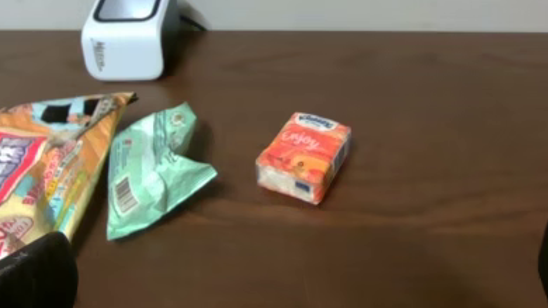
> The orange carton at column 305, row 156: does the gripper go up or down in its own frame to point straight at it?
Down.
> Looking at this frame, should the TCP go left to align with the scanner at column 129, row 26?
Yes.
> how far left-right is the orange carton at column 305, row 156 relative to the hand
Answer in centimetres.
Right: 0.4 centimeters.
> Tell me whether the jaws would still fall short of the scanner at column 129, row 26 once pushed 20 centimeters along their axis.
Yes.
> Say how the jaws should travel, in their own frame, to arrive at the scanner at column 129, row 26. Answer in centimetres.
Left: 18.0 centimeters, then down: 5.5 centimeters, then forward: 39.6 centimeters.
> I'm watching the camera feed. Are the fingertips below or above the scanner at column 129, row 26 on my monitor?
Below.
